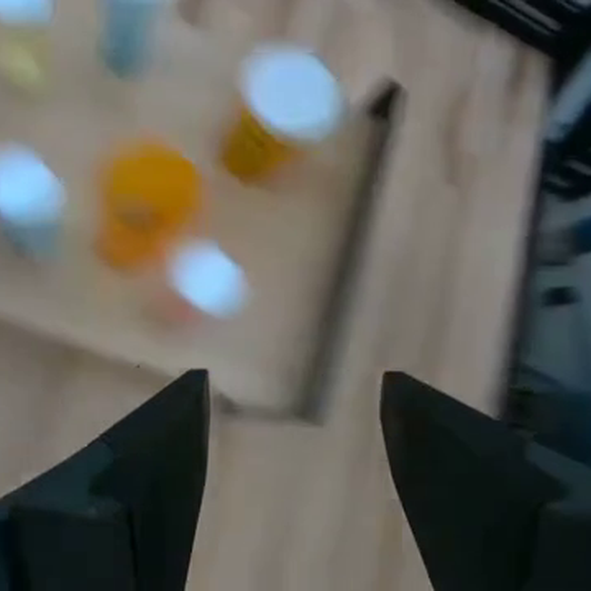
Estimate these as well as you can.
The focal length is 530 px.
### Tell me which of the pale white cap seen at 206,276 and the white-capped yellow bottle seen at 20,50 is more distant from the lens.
the white-capped yellow bottle

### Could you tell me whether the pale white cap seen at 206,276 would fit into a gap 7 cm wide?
yes

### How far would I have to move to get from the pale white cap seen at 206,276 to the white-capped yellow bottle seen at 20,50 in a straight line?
0.166 m

